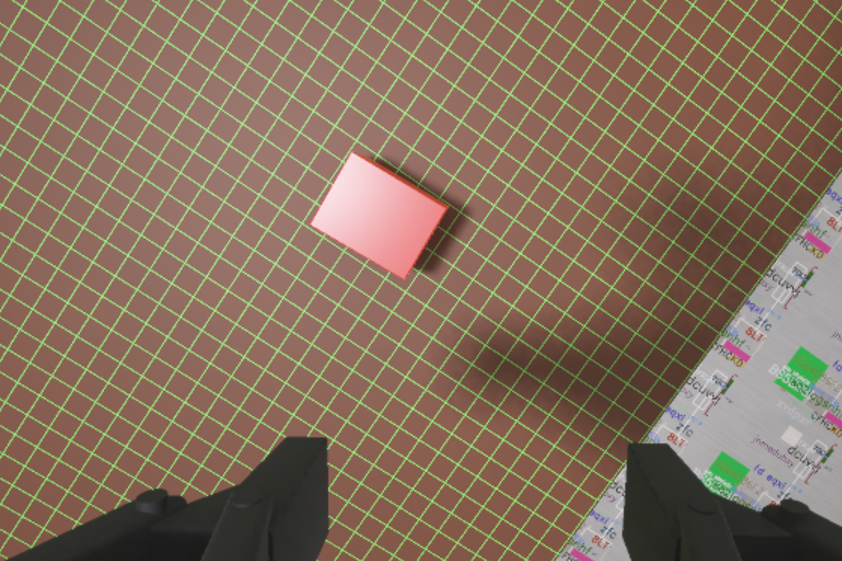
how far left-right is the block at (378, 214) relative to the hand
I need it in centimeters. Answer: 3.9 centimeters left
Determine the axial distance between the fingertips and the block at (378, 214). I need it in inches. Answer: 4.6 inches
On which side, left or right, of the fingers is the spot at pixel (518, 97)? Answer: Right
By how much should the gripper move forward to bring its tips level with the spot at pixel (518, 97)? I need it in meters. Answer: 0.153 meters
